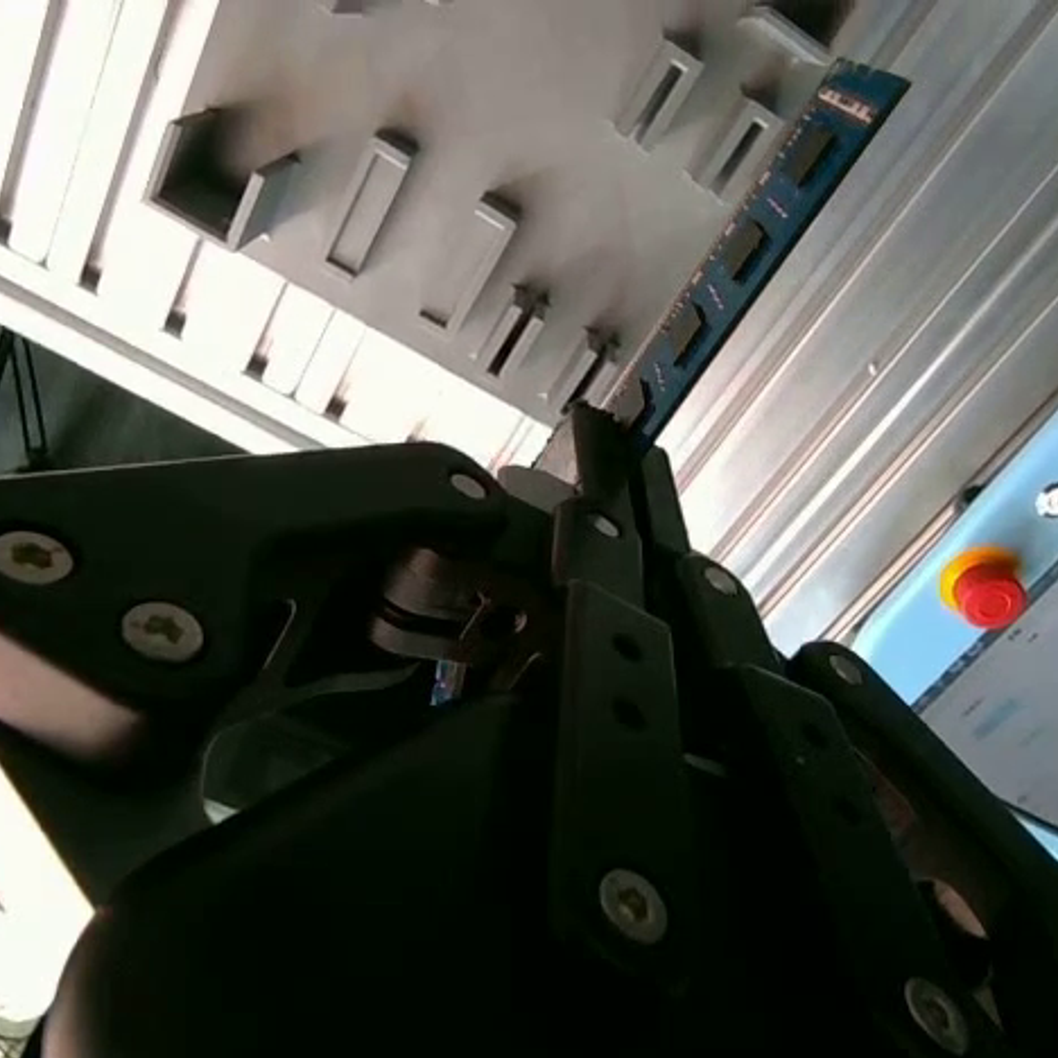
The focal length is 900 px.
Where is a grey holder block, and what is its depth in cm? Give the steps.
Position in the image: (674, 68)
Edges: (633, 139), (687, 50)
Size in pixels = sqrt((687 - 633)^2 + (139 - 50)^2) = 104 px
Real size: about 3.7 cm
Depth = focal length * real size / size in pixels = 900 * 3.7 / 104 = 32.0 cm
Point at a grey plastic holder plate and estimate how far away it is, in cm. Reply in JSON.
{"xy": [525, 191], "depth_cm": 36.0}
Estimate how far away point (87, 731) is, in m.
0.071
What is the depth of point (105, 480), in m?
0.088
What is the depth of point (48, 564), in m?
0.077
